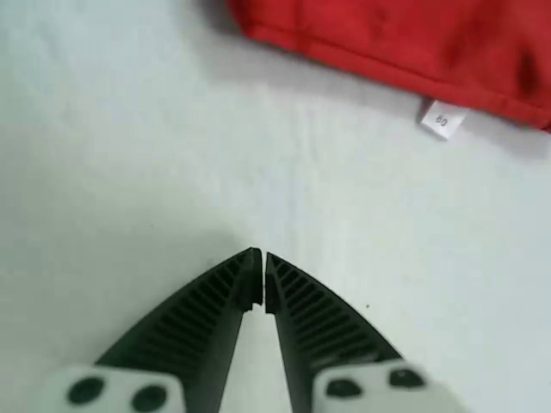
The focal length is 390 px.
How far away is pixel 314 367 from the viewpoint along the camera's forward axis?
80mm

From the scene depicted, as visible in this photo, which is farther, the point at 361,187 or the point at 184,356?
the point at 361,187

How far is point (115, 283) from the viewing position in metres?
0.124

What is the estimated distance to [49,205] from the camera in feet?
0.397

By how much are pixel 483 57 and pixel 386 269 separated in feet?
0.267

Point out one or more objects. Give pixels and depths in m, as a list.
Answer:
- folded red shirt (387, 43): 0.129 m

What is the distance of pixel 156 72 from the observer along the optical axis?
130 mm

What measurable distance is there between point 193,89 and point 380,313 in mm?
103

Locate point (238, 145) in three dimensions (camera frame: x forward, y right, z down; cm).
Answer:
(13.4, -1.6, -2.1)

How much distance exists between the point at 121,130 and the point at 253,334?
0.263 ft

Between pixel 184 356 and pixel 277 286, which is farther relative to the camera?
pixel 277 286

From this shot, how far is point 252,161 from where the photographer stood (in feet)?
0.440

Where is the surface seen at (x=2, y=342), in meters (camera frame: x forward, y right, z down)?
(0.116, -0.085, 0.041)

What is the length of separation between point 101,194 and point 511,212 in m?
0.152

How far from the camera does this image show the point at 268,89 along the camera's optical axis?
0.137 m

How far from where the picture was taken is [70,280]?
4.77 inches

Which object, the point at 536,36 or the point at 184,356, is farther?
the point at 536,36

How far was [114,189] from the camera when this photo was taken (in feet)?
0.410
